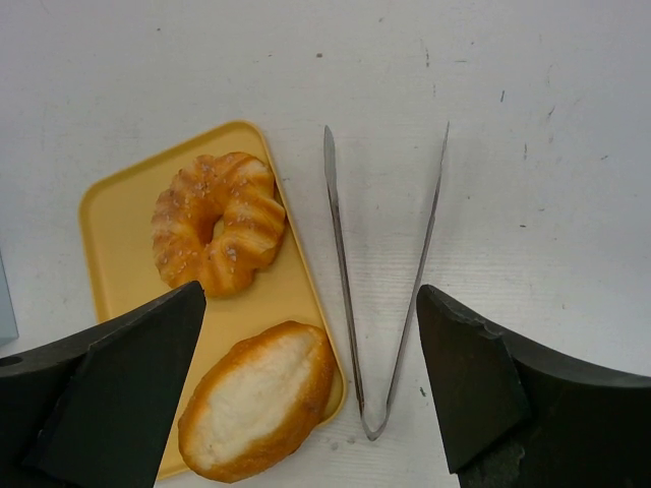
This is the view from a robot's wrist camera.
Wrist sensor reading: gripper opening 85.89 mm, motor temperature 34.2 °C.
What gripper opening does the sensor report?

The sensor reports a gripper opening of 85.89 mm.

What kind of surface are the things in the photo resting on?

They are on a flat white surface with scuffs and dark marks.

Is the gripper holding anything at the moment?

No, there is nothing held between the gripper's fingers.

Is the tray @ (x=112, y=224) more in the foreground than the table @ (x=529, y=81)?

Nope

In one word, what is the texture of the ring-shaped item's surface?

Ridged

